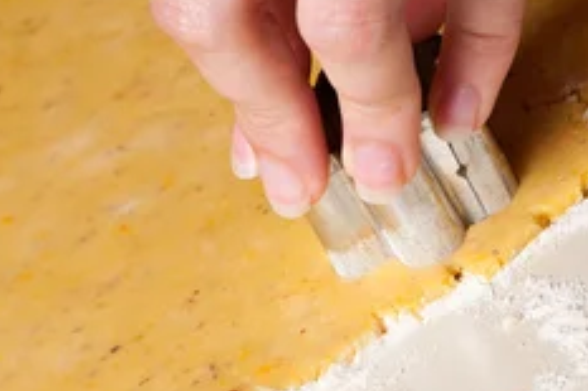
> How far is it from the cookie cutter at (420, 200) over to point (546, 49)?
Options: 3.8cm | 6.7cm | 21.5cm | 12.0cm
6.7cm
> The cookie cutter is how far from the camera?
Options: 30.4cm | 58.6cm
58.6cm
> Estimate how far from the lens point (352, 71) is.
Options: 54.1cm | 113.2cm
54.1cm
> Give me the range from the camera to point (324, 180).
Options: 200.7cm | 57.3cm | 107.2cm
57.3cm
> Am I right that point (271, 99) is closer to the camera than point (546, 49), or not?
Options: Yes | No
Yes
